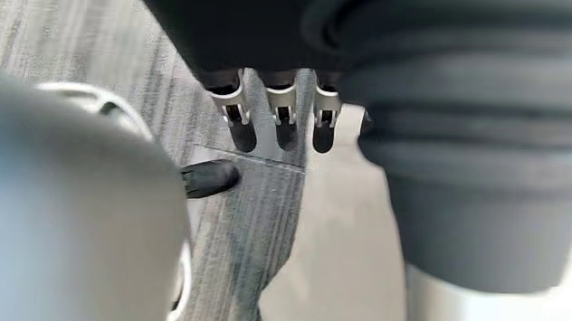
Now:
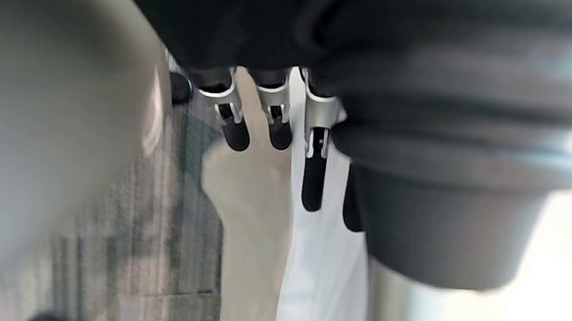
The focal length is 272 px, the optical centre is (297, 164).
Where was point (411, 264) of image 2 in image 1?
on the gripper
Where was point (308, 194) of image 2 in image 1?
moved
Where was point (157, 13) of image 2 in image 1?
on the gripper
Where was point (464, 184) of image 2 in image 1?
on the gripper
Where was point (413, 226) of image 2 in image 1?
on the gripper
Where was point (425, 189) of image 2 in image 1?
on the gripper
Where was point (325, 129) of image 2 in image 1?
on the gripper
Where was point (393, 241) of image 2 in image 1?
on the gripper
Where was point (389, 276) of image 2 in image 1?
on the gripper
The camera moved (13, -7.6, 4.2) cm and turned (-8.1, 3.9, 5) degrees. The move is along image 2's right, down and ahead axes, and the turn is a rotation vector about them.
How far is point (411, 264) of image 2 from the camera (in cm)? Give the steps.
Match in image 1: it moves with the camera, so can't triangulate
Depth by eye ≈ 7.1 cm
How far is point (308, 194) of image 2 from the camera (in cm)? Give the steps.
Match in image 1: it moved, so can't triangulate
Depth by eye ≈ 15.8 cm
